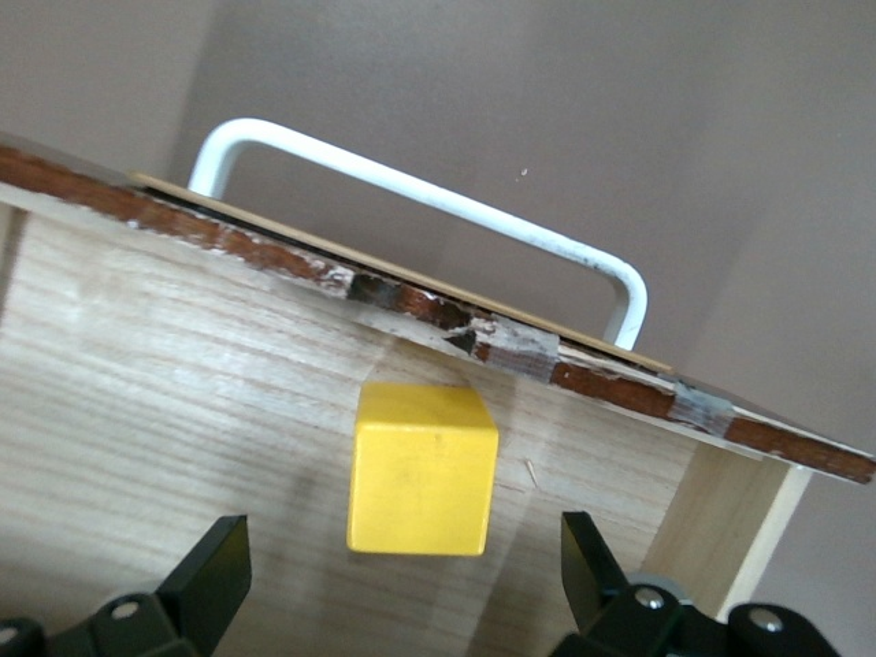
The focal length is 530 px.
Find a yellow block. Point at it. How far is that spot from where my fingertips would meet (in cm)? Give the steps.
Where the fingertips would meet: pixel (406, 523), depth ≈ 16.4 cm
Yellow block: pixel (427, 438), depth ≈ 17.3 cm
Ahead = object depth - fingertip depth = 17.3 - 16.4 = 0.9 cm
Right of the fingertips ≈ 0.6 cm
Down from the fingertips ≈ -2.5 cm
Straight-line distance = √(ahead² + right² + down²) = √(0.9² + 0.6² + (-2.5)²) = 2.7 cm
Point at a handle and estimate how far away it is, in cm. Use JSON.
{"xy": [229, 137], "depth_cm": 17.3}
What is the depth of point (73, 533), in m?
0.224
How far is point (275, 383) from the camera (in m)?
0.219
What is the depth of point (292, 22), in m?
0.297
